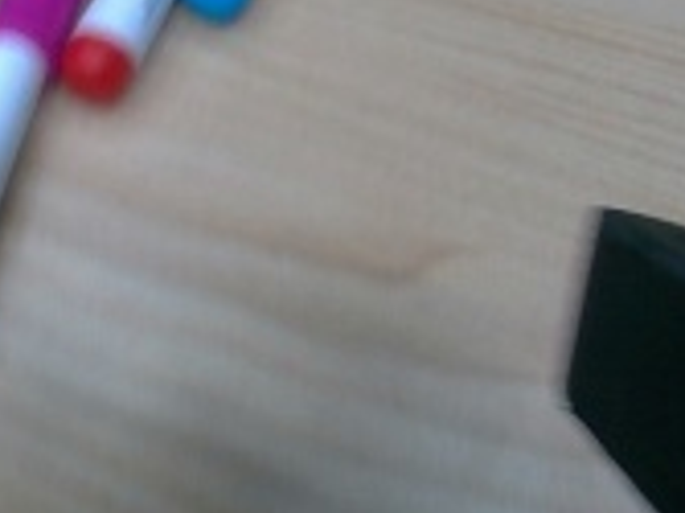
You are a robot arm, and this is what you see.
Prompt: Under 8.2 centimetres from the camera, the point at [301, 190]?
Response: No.

Prompt: which of the point at [506, 75] and the point at [149, 293] does the camera see from farther away
Response: point at [506, 75]

Prompt: From this vantage point, how far off is the point at [539, 153] (cm)? A rough figure will do. Leave out the unit.
Response: 19

